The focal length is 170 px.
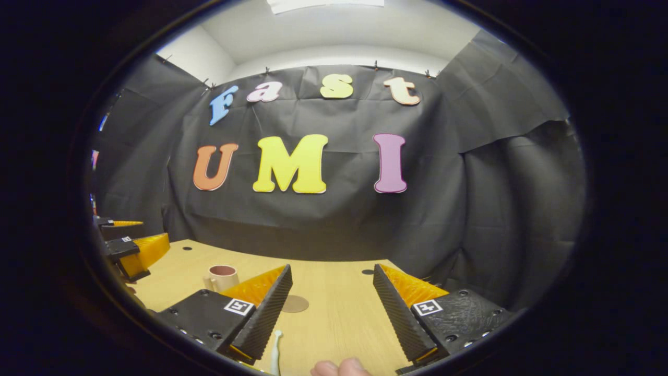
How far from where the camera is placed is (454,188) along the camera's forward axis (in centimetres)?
69.1

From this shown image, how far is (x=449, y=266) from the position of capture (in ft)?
2.23

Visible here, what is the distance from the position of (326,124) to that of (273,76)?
2.345 feet

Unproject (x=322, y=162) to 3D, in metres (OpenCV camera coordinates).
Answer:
(-0.062, -0.162, 0.760)

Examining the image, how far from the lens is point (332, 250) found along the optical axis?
0.72m

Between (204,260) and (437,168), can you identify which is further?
(437,168)

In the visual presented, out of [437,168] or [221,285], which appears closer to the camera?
[221,285]

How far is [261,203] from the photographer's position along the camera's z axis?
74.1 centimetres

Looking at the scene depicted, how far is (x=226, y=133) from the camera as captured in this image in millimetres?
824

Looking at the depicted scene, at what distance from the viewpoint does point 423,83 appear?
0.81 meters

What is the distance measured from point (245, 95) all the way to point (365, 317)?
145.6 centimetres

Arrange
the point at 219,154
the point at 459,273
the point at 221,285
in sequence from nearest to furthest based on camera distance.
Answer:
the point at 221,285 → the point at 459,273 → the point at 219,154

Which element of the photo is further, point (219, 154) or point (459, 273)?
point (219, 154)

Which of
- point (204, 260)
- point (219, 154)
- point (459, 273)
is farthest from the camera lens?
point (219, 154)

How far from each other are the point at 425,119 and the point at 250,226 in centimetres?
112.3

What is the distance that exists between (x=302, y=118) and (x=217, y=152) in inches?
22.29

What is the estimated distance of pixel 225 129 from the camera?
32.69 inches

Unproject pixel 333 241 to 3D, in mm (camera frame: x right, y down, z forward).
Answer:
(-13, 244, 724)

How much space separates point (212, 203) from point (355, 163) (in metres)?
0.80

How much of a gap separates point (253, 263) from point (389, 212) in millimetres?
654

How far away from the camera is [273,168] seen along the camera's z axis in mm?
769

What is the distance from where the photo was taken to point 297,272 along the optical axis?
57.7cm

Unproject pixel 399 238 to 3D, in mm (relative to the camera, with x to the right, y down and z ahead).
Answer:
(293, 241, 711)
